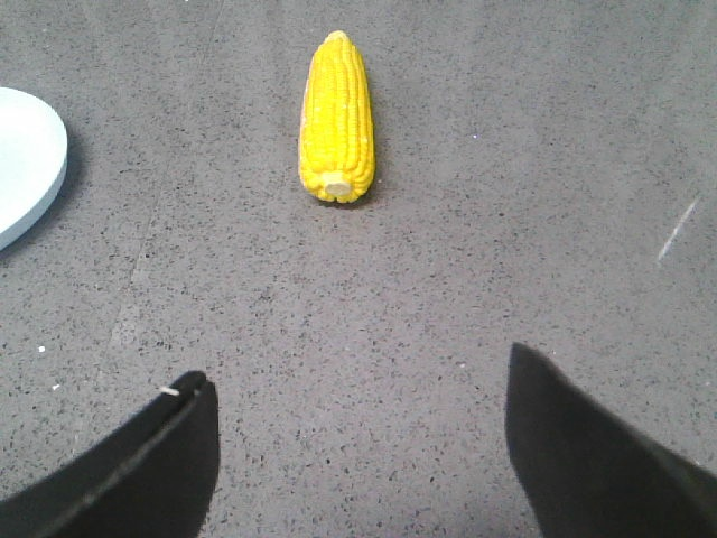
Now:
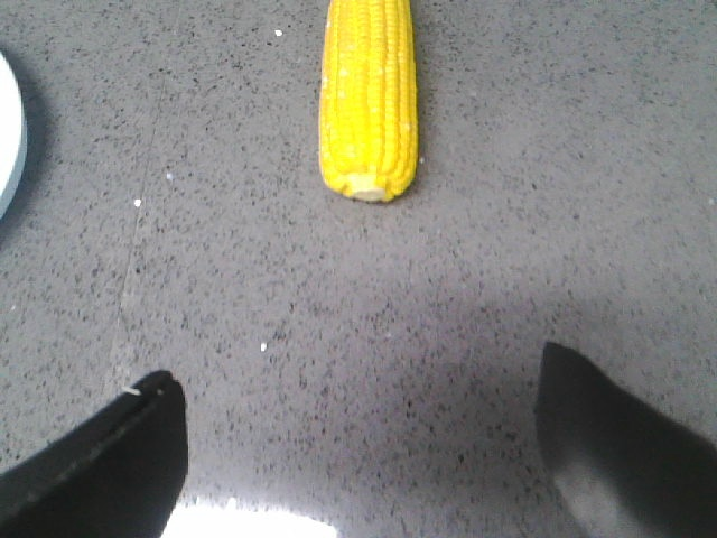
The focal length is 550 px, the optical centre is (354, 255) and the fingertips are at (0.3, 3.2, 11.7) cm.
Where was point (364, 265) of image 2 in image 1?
[335, 248]
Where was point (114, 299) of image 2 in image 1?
[126, 275]
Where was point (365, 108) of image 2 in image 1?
[334, 127]
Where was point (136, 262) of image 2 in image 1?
[146, 250]
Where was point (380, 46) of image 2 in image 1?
[344, 93]
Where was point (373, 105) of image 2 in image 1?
[339, 125]
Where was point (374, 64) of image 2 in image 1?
[340, 103]
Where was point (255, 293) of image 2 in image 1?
[245, 268]
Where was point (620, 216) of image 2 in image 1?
[535, 213]
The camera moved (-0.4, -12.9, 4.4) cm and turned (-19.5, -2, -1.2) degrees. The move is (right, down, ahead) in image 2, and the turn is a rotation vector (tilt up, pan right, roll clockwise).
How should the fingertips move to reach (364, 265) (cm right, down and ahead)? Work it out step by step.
Same point in image 1: (335, 248)
Lens distortion: small
With the camera's turn undone = (335, 248) rotated by (19.5, 2, 1.2) degrees = (356, 52)
Shift in y = 52 - 265 = -213 px
Pixels from centre = 52 - 255 = -203 px
Depth = (focal length · move down - pixels from centre · move ahead) / shift = (550 · (-12.9) - (-203) · 4.4) / (-213) = (-7095 - (-893.2)) / (-213) = -6201.8 / (-213) = 29.1 cm
Right of the camera = (x - centre x) · depth / focal length = (364 - 354) · 29.1 / 550 = 0.5 cm
Down from the camera = (y - centre y) · depth / focal length = (265 - 255) · 29.1 / 550 = 0.5 cm
From the fingertips = (right, down, depth) - fingertips = (0.5, 0.5, 29.1) - (0.3, 3.2, 11.7) = (0.2, -2.7, 17.4) cm
Between the fingers? no
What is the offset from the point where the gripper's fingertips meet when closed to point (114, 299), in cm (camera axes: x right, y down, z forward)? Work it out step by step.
Same point in image 1: (126, 275)
Lens distortion: small
With the camera's turn undone = (126, 275) rotated by (19.5, 2, 1.2) degrees = (140, 79)
Shift in y = 79 - 299 = -220 px
Pixels from centre = 79 - 255 = -176 px
Depth = (focal length · move down - pixels from centre · move ahead) / shift = (550 · (-12.9) - (-176) · 4.4) / (-220) = (-7095 - (-774.4)) / (-220) = -6320.6 / (-220) = 28.7 cm
Right of the camera = (x - centre x) · depth / focal length = (114 - 354) · 28.7 / 550 = -12.5 cm
Down from the camera = (y - centre y) · depth / focal length = (299 - 255) · 28.7 / 550 = 2.3 cm
From the fingertips = (right, down, depth) - fingertips = (-12.5, 2.3, 28.7) - (0.3, 3.2, 11.7) = (-12.8, -0.9, 17.0) cm
Between the fingers? no
